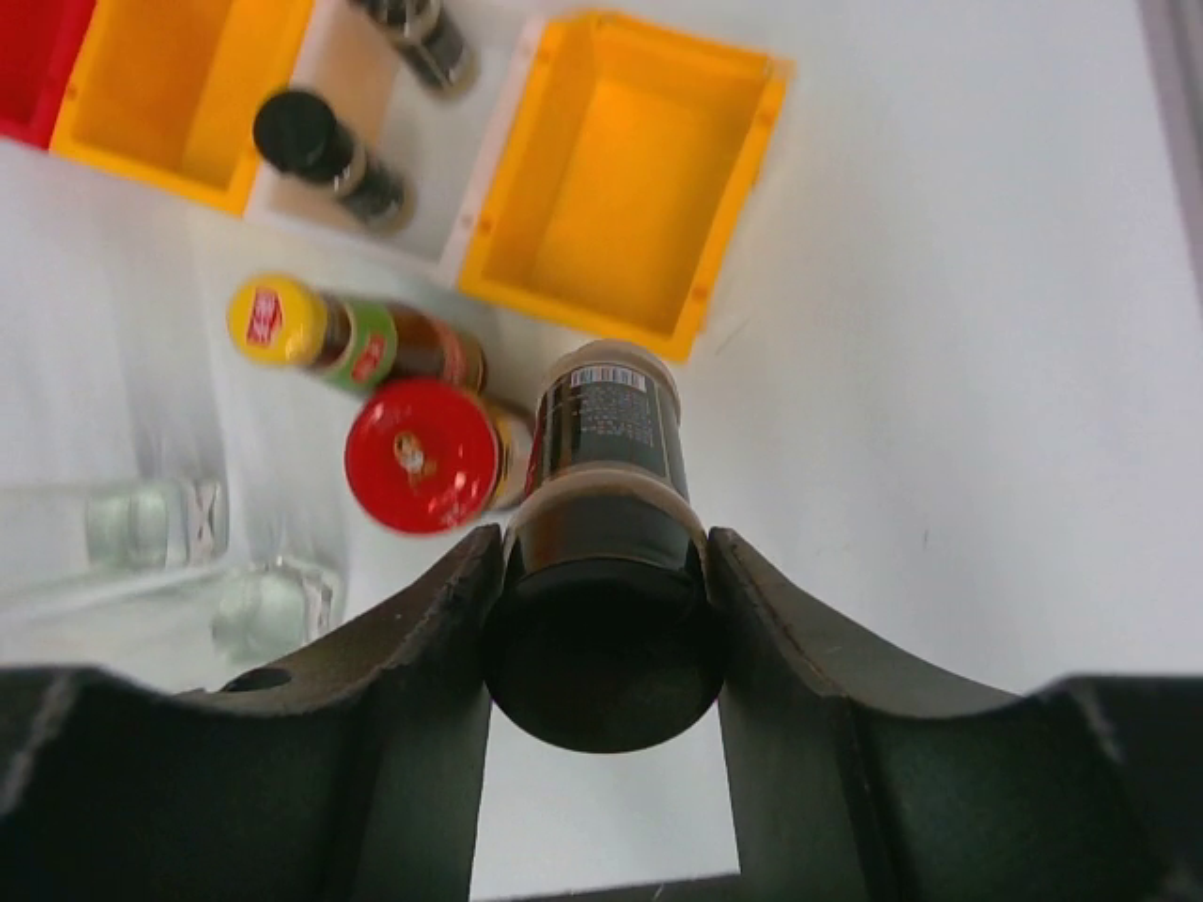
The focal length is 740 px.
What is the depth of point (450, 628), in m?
0.097
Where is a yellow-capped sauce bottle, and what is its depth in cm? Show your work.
Location: (358, 342)
Opposite edges: (346, 389), (368, 298)
Span in the image = √((368 − 346)² + (389 − 298)²) = 94 px
Real span ≈ 3.8 cm
Distance from the camera = focal length × real span / span in the image = 740 × 3.8 / 94 = 29.9 cm
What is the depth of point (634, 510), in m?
0.124
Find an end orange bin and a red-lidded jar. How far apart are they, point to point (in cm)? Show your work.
End orange bin: pixel (632, 158), depth ≈ 42.4 cm
Red-lidded jar: pixel (437, 459), depth ≈ 30.0 cm
Offset across the image ≈ 19.2 cm
Depth offset = 42.4 − 30.0 = 12.4 cm
Total distance = √(offset across the image² + depth offset²) = √(19.2² + 12.4²) = 22.9 cm
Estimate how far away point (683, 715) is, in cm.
11.7
